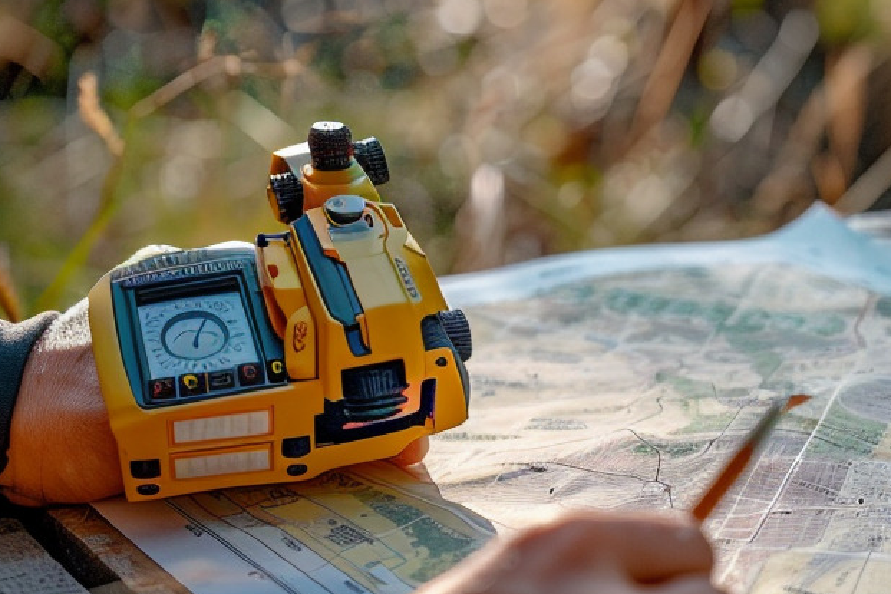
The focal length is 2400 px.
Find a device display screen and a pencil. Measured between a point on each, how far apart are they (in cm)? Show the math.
Device display screen: at (195, 335), depth ≈ 103.6 cm
Pencil: at (742, 456), depth ≈ 88.8 cm
Difference across the image ≈ 23.9 cm
Depth difference = 103.6 − 88.8 = 14.8 cm
Total distance = √(difference across the image² + depth difference²) = √(23.9² + 14.8²) = 28.1 cm
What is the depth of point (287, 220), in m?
1.073
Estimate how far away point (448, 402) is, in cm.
105.4
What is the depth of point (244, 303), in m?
1.050
